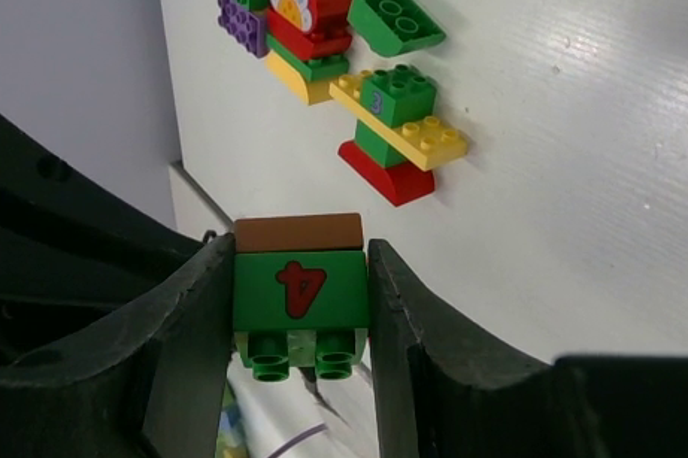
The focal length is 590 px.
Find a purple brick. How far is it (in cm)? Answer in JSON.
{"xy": [246, 26], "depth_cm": 43.7}
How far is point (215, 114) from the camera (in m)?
0.66
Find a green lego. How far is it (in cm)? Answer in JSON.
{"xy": [387, 15], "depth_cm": 32.7}
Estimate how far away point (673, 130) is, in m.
0.23
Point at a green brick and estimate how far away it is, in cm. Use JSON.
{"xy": [399, 96], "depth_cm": 33.2}
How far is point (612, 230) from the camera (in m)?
0.27
